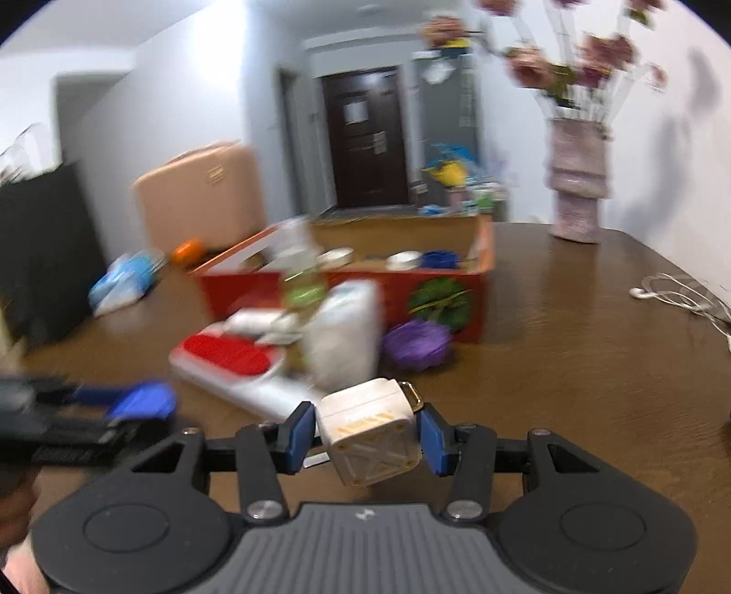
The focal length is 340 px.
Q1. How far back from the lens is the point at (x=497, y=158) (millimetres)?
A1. Maybe 2027 millimetres.

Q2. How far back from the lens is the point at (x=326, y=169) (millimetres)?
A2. Maybe 4518 millimetres.

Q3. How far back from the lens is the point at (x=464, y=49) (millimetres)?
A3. Maybe 2164 millimetres.

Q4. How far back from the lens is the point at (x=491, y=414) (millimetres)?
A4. Maybe 224 millimetres.

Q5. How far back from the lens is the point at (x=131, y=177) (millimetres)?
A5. Maybe 2637 millimetres.

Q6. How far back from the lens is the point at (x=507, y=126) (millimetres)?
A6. Maybe 1649 millimetres.

